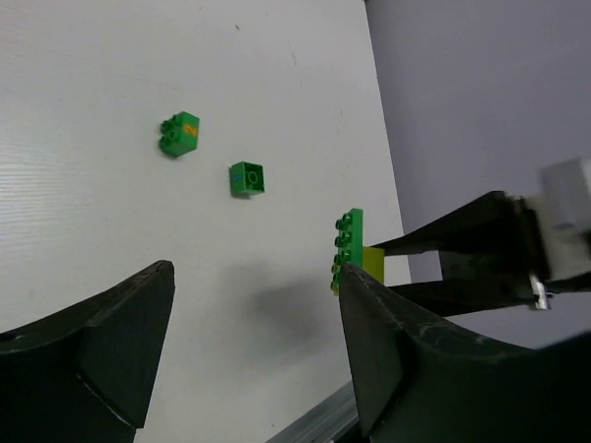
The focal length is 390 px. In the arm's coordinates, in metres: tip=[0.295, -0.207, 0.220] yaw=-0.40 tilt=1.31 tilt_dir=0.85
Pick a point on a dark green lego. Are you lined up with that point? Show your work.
Dark green lego: pixel (180, 130)
Where the gripper would land if it went straight down: (49, 299)
Offset right in the image ≈ 0.075 m
Offset up in the image ≈ 0.154 m
Image right, in the arm's axes = (cos(yaw), sin(yaw)) = (cos(-0.40), sin(-0.40)) = (0.921, -0.389)
Image up, in the arm's axes = (-sin(yaw), cos(yaw)) = (0.389, 0.921)
Move = offset right × image right + offset up × image up = 0.075 × (0.921, -0.389) + 0.154 × (0.389, 0.921) = (0.129, 0.113) m
Goal = tip + move = (0.295, -0.207) + (0.129, 0.113) = (0.424, -0.094) m
Length of the move = √(0.129² + 0.113²) = 0.171 m
Lined up (within 0.02 m)? 0.171 ≥ 0.02, so no
